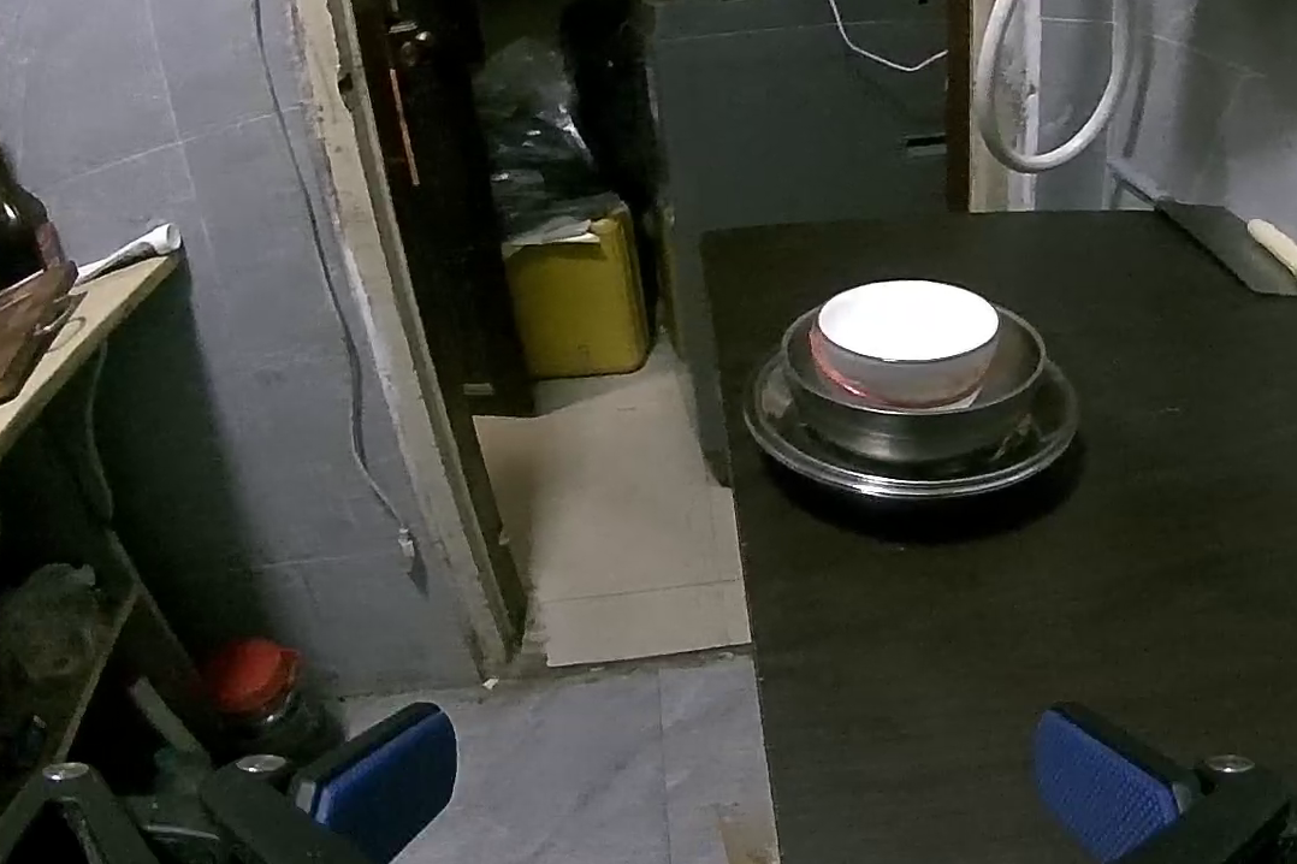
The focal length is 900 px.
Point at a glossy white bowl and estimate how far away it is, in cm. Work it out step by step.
Location: (899, 341)
Edge pixels: (811, 344), (998, 344)
Apparent span = 998 − 811 = 187 px
Real span ≈ 8.5 cm
Depth = focal length × real span / apparent span = 900 × 8.5 / 187 = 40.9 cm
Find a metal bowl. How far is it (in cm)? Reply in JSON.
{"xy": [886, 433], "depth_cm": 38.5}
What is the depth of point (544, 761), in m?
1.198
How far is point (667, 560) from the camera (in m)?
1.505
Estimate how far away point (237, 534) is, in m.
1.091
